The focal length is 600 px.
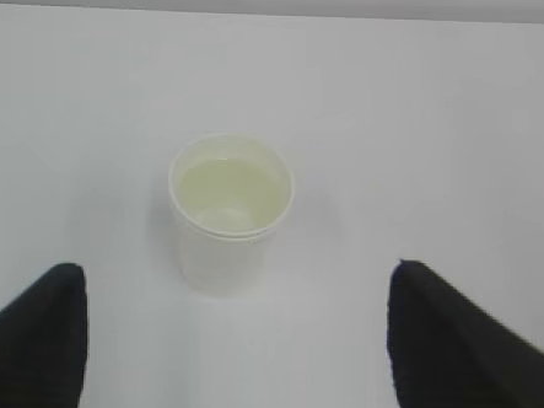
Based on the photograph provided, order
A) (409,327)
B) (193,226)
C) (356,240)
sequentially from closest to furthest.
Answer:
1. (409,327)
2. (193,226)
3. (356,240)

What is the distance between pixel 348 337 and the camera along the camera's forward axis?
1.247ft

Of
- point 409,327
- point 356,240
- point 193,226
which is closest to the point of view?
point 409,327

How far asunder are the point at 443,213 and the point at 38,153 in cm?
29.8

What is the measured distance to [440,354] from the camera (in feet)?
0.32

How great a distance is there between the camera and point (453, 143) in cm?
49.4

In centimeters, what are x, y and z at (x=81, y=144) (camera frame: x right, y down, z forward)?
(-14.3, -4.4, 44.3)

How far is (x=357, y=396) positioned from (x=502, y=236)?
0.540 feet

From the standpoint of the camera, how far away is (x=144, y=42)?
1.721 ft

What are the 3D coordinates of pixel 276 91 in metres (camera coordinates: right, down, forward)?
(0.004, -0.095, 0.505)

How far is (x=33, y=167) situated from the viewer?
424 millimetres

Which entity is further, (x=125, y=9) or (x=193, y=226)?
(x=125, y=9)

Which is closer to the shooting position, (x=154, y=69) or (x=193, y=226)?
(x=193, y=226)

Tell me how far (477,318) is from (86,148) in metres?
0.39

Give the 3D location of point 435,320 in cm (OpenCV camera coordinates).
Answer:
(2.6, 1.8, 10.0)

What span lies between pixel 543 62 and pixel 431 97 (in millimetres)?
131

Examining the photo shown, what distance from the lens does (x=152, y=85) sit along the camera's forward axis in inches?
19.37

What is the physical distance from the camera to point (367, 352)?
376 mm

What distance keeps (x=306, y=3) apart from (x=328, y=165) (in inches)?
8.79

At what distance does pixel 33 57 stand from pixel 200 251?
0.27 metres

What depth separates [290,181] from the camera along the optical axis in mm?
340

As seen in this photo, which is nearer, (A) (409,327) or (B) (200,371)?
(A) (409,327)

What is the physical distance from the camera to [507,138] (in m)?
0.51
